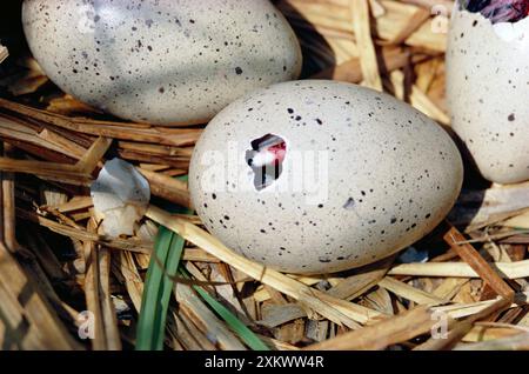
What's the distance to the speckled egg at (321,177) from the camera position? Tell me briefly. Depth: 18.7cm.
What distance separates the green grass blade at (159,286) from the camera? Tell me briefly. 19.4cm or so.
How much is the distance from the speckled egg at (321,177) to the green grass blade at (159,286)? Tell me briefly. ~3.7cm
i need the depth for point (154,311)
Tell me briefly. 19.0cm or so.
